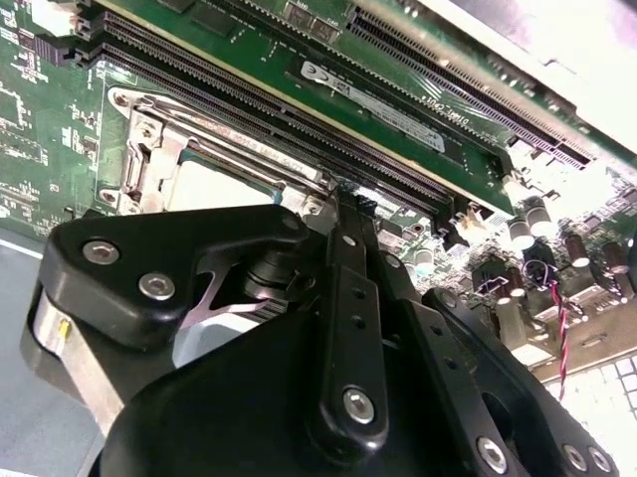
- est. distance the surface at 55,354 to the surface at 46,418: 13.3 cm.
- viewer distance to the surface at 55,354: 7.9 cm.
- range the surface at 397,174 to the surface at 224,160: 6.5 cm.
- distance from camera to the surface at 46,418: 17.6 cm.
- estimated depth of the surface at 427,81: 12.2 cm.
- farthest of the surface at 135,220 and the surface at 224,160: The surface at 224,160.
- camera depth of the surface at 397,174: 14.4 cm.
